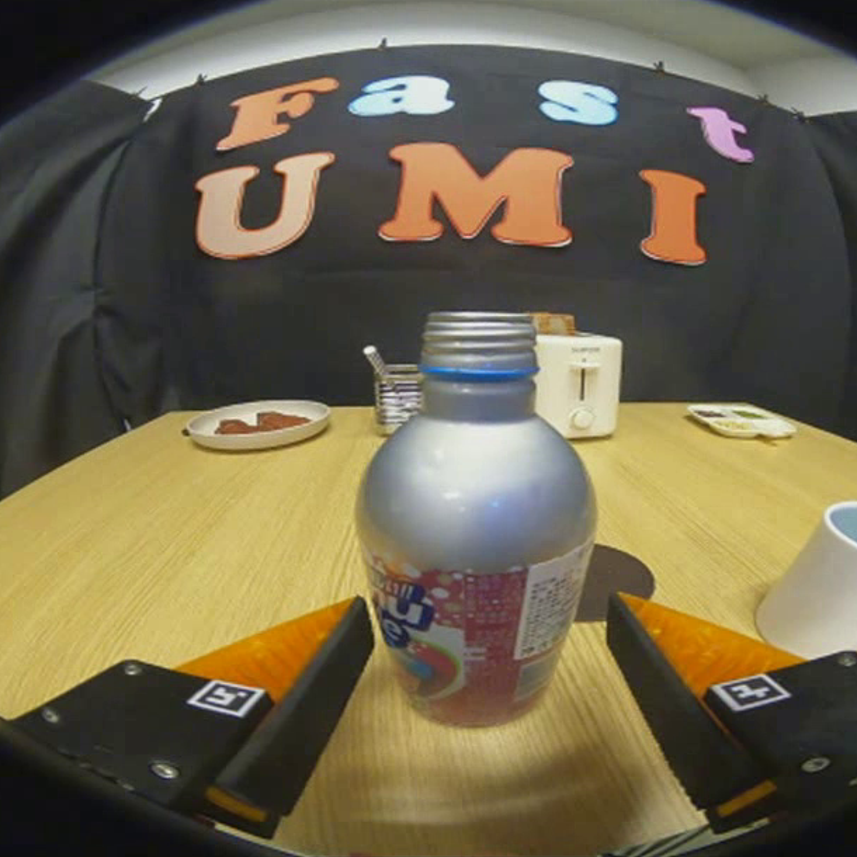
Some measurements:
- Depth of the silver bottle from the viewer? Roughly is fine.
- It's roughly 102 millimeters from the lens.
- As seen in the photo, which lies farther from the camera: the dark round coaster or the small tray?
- The small tray, it's more distant.
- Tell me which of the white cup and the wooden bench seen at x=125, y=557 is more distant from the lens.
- My answer is the wooden bench.
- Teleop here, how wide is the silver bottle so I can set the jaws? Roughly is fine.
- Just about 61 millimeters.
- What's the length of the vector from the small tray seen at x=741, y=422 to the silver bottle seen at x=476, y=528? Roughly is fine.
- Roughly 625 millimeters.
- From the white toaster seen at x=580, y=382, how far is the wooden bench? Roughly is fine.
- 511 millimeters
